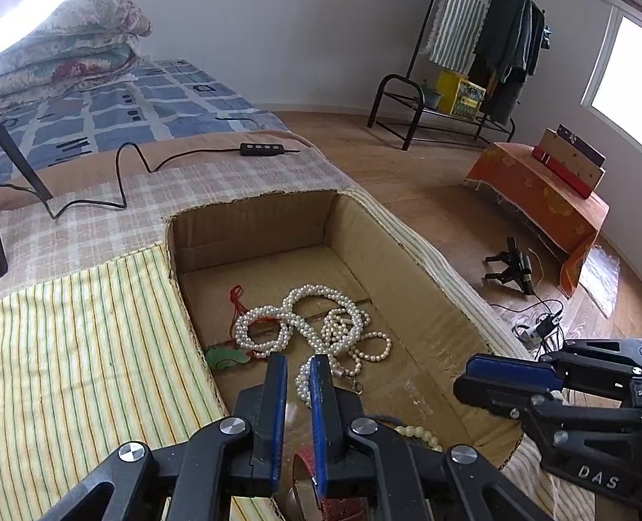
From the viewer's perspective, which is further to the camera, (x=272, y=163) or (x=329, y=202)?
(x=272, y=163)

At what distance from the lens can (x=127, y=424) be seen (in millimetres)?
160

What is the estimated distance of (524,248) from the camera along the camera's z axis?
1254 mm

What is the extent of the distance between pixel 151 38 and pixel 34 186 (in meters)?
1.246

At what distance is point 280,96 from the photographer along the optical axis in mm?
1651

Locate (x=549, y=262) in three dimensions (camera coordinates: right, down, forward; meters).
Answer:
(1.064, -0.008, 1.236)

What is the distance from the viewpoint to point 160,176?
37.5 centimetres

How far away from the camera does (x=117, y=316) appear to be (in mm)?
216

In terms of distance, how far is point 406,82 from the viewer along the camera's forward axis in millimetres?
1583

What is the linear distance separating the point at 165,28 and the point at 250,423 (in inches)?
62.78

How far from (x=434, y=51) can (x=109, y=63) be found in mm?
1574

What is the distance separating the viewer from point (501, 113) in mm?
1940

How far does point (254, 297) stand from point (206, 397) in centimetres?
9.2

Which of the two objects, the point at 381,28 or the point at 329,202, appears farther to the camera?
the point at 381,28

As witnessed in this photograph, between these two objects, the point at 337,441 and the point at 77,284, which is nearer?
the point at 337,441

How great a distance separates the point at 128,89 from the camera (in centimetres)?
71.3

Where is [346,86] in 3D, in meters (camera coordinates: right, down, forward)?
(0.177, -1.092, 1.822)

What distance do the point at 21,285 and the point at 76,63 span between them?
86.8 cm

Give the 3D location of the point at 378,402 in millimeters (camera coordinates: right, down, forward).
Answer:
(43, 101, 216)

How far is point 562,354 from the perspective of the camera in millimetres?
146

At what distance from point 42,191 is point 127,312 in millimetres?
239

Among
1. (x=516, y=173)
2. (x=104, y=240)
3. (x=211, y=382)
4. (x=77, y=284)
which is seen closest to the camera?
(x=211, y=382)

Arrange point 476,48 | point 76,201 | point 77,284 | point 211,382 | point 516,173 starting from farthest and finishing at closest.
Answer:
point 476,48 → point 516,173 → point 76,201 → point 77,284 → point 211,382
